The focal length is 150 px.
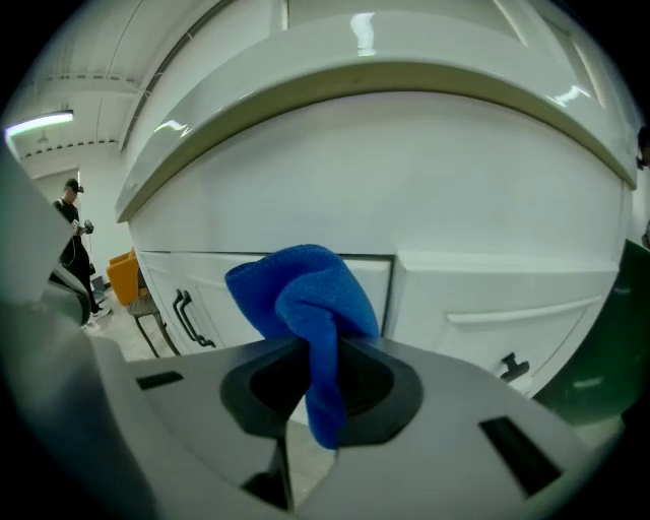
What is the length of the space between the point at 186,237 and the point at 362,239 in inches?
7.55

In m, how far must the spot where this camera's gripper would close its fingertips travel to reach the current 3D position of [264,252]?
0.069

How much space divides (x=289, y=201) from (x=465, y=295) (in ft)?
0.385

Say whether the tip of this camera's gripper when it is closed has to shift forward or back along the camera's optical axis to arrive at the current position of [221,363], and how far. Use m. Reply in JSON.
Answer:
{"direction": "back", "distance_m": 0.056}

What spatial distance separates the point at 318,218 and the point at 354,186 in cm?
2.8

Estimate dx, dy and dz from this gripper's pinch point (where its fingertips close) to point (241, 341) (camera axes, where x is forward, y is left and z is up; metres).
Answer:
(0.085, 0.116, -0.071)

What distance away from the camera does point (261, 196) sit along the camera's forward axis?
0.313 ft

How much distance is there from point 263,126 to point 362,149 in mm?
66

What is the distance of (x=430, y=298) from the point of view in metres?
0.075

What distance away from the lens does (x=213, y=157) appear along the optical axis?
0.095 m

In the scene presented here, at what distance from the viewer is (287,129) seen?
7.4cm

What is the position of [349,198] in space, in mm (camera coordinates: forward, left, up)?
(80, -13, 32)

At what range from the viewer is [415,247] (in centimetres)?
7.8

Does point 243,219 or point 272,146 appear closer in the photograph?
point 272,146

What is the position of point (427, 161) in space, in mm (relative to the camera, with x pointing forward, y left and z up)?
(61, -51, 48)

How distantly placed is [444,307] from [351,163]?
3.80 inches

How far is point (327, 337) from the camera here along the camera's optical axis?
0.092m

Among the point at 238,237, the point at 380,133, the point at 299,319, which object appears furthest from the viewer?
the point at 238,237

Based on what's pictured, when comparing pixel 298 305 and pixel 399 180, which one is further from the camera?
pixel 298 305

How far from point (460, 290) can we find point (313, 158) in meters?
0.110

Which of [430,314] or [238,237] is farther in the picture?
[238,237]

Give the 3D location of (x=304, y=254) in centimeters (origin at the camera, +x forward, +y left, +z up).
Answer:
(9.9, 1.4, 0.2)

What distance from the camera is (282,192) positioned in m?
0.090

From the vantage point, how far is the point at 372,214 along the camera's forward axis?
0.263ft

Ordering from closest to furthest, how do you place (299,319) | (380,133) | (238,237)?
(380,133) < (299,319) < (238,237)

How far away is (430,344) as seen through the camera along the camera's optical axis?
95mm

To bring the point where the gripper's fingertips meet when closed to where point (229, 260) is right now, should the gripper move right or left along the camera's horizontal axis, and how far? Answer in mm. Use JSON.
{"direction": "left", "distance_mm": 82}
